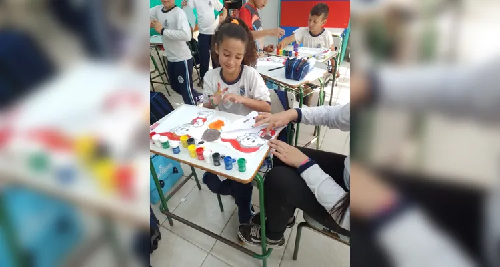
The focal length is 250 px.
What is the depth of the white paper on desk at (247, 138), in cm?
115.4
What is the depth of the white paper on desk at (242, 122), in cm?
128.0
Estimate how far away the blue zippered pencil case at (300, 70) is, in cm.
197.0
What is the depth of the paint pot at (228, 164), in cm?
96.4
